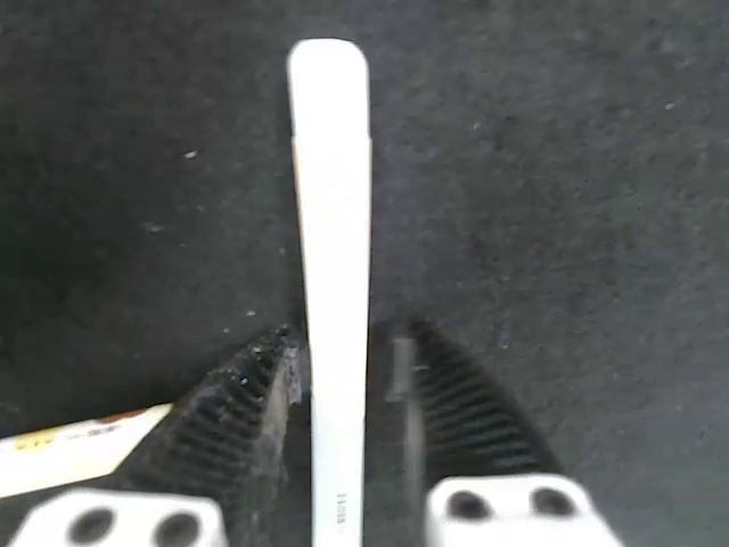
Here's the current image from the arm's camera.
Q1. what depth is the surface at [98, 174] at
A1. 11.6 centimetres

Q2. Tell me how far it is between the white stick seen at [328, 171] and the surface at [674, 347].
A2. 11.2 centimetres

Q3. What's the camera depth reading for the white stick seen at [328, 171]?
A3. 11.4 centimetres

